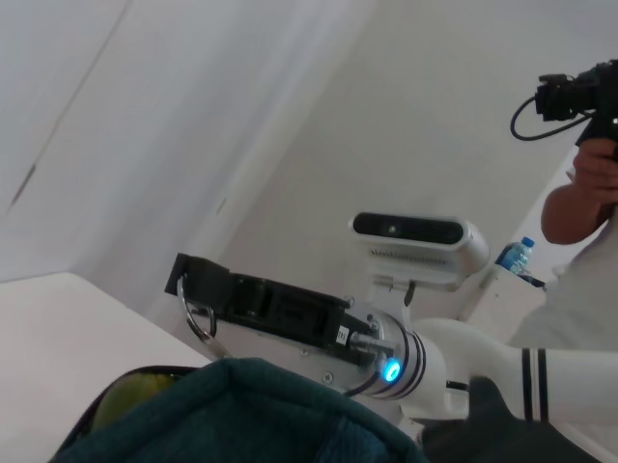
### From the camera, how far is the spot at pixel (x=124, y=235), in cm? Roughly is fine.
Roughly 87 cm.

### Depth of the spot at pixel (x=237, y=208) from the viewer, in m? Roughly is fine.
Roughly 1.45 m from the viewpoint.

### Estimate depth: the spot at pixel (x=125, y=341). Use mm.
It's about 695 mm away.

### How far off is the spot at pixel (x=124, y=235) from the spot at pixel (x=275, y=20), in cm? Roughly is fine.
Around 40 cm, point to point.

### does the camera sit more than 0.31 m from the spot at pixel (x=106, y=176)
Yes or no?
Yes.

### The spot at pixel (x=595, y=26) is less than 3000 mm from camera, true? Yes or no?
Yes.

